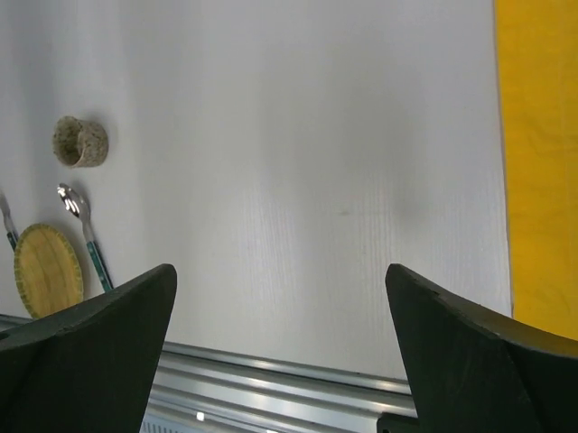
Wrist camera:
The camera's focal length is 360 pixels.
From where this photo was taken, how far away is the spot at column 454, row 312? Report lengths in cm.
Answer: 9.2
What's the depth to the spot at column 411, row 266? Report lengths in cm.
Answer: 34.1
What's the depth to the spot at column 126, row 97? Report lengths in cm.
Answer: 47.8
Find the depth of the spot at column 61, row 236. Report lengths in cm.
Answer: 54.3
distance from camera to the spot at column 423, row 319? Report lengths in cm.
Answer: 10.9
